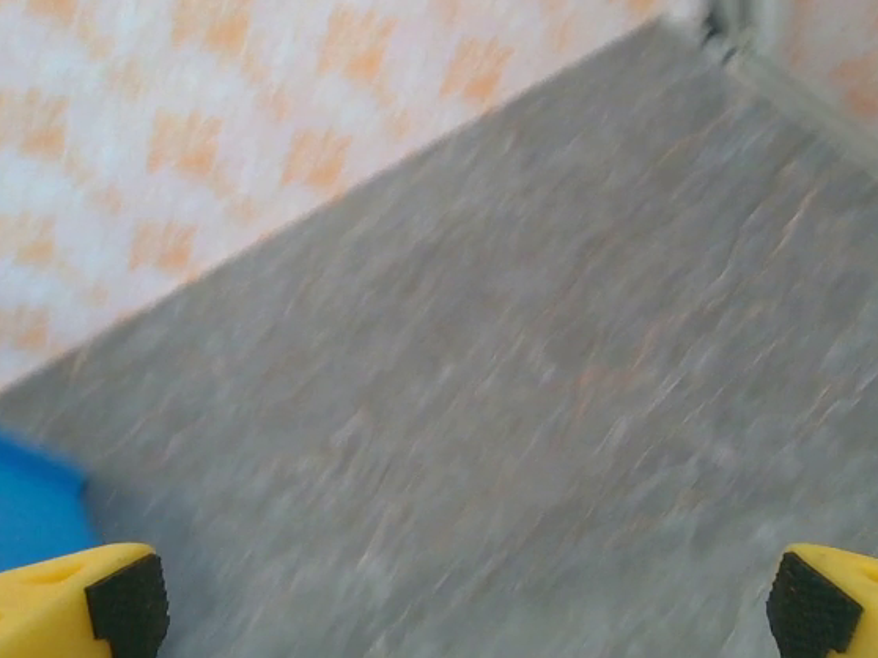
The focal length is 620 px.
Looking at the image, how far left or right of the fingertips is the blue bin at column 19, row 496?
[A] right 27 centimeters
[B] left 27 centimeters
Answer: B
Would moving the gripper 40 centimeters in its pointing direction leave it still before the blue bin?
[A] Yes
[B] No
Answer: B
